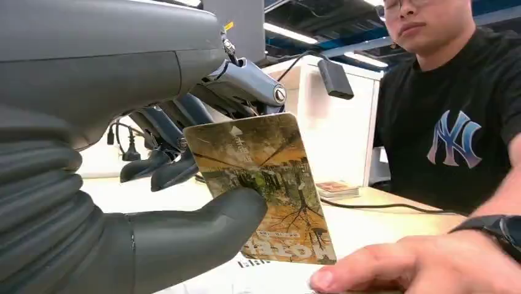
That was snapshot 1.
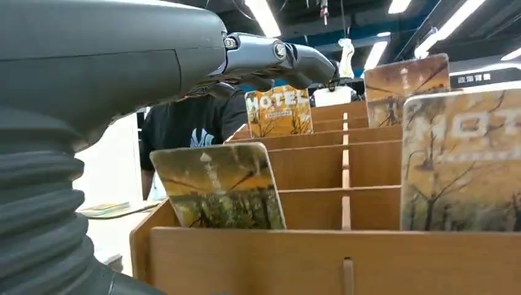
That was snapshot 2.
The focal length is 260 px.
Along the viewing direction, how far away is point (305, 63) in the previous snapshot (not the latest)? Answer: 436 mm
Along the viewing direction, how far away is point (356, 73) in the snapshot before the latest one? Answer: 493 mm
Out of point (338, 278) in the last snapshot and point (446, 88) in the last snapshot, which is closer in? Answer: point (338, 278) in the last snapshot
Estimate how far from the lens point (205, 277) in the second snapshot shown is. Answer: 113 mm
